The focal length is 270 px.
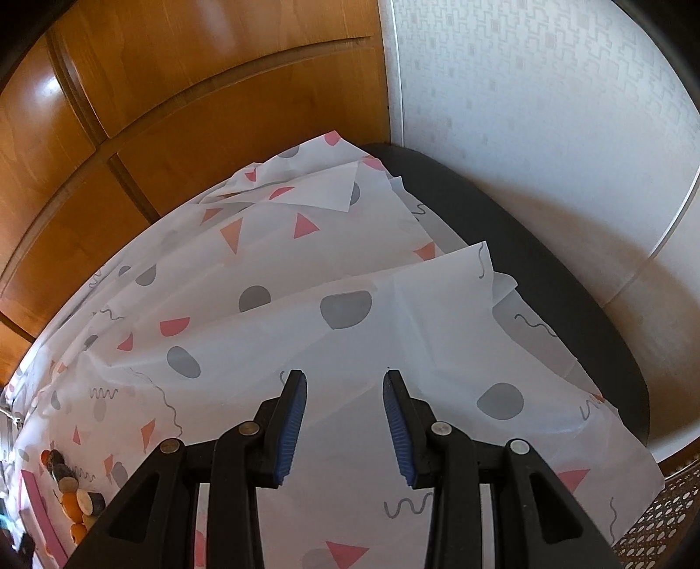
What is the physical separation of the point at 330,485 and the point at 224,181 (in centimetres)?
35.6

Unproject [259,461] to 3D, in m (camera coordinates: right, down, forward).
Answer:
(-0.025, 0.046, 0.067)

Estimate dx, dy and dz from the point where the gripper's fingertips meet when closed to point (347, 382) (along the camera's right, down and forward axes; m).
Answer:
(0.001, 0.015, 0.047)

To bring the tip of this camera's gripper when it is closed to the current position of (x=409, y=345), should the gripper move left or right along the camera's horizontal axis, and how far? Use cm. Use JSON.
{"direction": "right", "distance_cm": 3.8}

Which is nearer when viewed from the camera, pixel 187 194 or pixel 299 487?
pixel 299 487

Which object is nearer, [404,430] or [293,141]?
[404,430]

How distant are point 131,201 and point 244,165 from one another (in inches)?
6.59

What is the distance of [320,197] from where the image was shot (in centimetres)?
24.8

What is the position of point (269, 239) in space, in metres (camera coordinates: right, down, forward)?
(-0.072, -0.064, 0.249)

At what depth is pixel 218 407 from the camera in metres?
0.185

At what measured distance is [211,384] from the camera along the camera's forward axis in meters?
0.186

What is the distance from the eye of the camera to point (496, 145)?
0.235 metres

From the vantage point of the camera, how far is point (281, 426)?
8.2 cm

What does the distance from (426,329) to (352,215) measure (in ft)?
0.493

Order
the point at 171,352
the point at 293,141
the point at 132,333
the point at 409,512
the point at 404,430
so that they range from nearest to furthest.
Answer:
1. the point at 404,430
2. the point at 409,512
3. the point at 171,352
4. the point at 132,333
5. the point at 293,141

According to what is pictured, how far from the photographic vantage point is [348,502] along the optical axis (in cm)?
14.3

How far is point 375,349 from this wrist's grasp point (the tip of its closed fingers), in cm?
4.1

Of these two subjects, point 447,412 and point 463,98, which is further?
point 463,98

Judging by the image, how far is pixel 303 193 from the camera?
24.9 cm

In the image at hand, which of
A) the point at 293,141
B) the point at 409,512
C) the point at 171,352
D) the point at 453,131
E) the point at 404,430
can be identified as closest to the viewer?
the point at 404,430

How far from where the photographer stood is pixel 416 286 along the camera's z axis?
153mm

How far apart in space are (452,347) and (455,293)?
0.035m

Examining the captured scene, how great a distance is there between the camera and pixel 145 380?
0.196 m

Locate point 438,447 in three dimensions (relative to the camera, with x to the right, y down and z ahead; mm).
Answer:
(28, 42, 69)

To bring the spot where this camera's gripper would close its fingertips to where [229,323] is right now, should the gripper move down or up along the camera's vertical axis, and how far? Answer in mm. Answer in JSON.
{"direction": "up", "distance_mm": 24}

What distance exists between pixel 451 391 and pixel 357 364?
0.063 metres

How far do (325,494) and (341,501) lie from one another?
0.011 m
